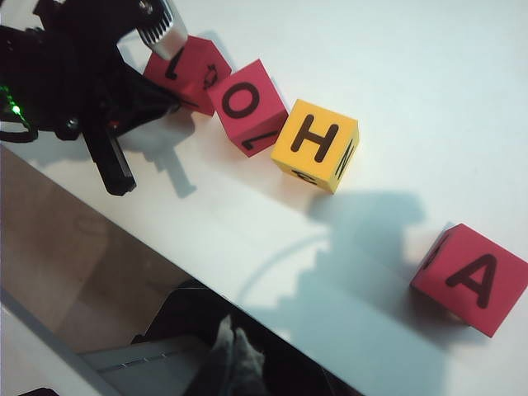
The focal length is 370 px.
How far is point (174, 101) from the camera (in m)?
0.325
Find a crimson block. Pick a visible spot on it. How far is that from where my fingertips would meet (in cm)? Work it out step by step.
Where the fingertips would meet: pixel (233, 342), depth ~ 9.6 cm
Crimson block: pixel (199, 66), depth ~ 31.0 cm
Forward = object depth - fingertip depth = 31.0 - 9.6 = 21.4 cm
Right of the fingertips ~ -4.8 cm
Down from the fingertips ~ -14.5 cm
Straight-line distance = sqrt(forward**2 + right**2 + down**2) = sqrt(21.4**2 + (-4.8)**2 + (-14.5)**2) = 26.3 cm
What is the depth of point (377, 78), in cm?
32.4
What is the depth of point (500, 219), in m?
0.282
